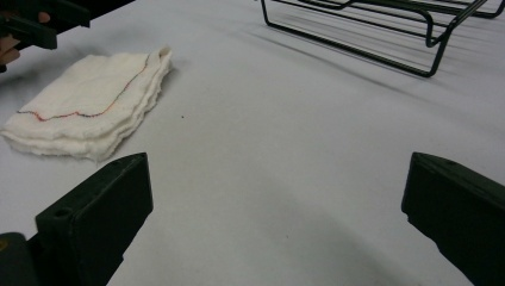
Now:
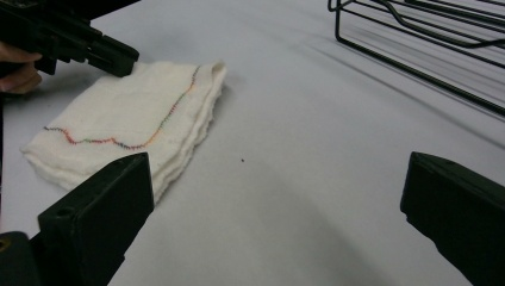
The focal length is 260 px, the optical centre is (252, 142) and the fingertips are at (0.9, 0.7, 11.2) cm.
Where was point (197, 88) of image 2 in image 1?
[148, 69]
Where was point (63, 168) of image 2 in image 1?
[34, 137]
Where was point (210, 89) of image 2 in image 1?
[158, 69]
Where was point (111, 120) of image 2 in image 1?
[75, 100]
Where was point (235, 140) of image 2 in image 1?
[178, 104]
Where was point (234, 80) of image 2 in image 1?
[181, 63]
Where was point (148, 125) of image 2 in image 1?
[106, 99]
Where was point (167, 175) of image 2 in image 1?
[120, 132]
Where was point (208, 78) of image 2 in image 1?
[157, 60]
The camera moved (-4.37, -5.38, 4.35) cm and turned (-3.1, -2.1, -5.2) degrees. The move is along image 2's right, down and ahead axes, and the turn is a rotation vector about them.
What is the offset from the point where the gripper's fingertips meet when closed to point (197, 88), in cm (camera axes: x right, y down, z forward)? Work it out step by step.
Match in image 1: (148, 69)
Lens distortion: small
With the camera's turn undone = (148, 69) rotated by (3.1, 2.1, 5.2) degrees = (165, 46)
Parallax in y = 46 - 88 = -42 px
Pixels from centre = 46 - 142 = -96 px
Depth = (focal length * move down - pixels from centre * move ahead) / parallax = (260 * (-5.38) - (-96) * 4.35) / (-42) = (-1398.8 - (-417.6)) / (-42) = -981.2 / (-42) = 23.4 cm
Right of the camera = (x - centre x) * depth / focal length = (197 - 252) * 23.4 / 260 = -5.0 cm
Down from the camera = (y - centre y) * depth / focal length = (88 - 142) * 23.4 / 260 = -4.9 cm
Offset = (right, down, depth) - fingertips = (-5.0, -4.9, 23.4) - (0.9, 0.7, 11.2) = (-5.9, -5.6, 12.2) cm
Would closing now pinch that exact spot? no
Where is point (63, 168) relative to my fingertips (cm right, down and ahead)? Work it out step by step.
Match in image 1: (34, 137)
Lens distortion: small
With the camera's turn undone = (34, 137) rotated by (3.1, 2.1, 5.2) degrees = (51, 104)
Parallax in y = 104 - 168 = -64 px
Pixels from centre = 104 - 142 = -38 px
Depth = (focal length * move down - pixels from centre * move ahead) / parallax = (260 * (-5.38) - (-38) * 4.35) / (-64) = (-1398.8 - (-165.3)) / (-64) = -1233.5 / (-64) = 19.3 cm
Right of the camera = (x - centre x) * depth / focal length = (63 - 252) * 19.3 / 260 = -14.0 cm
Down from the camera = (y - centre y) * depth / focal length = (168 - 142) * 19.3 / 260 = 1.9 cm
Offset = (right, down, depth) - fingertips = (-14.0, 1.9, 19.3) - (0.9, 0.7, 11.2) = (-14.9, 1.2, 8.1) cm
Would closing now pinch that exact spot? no
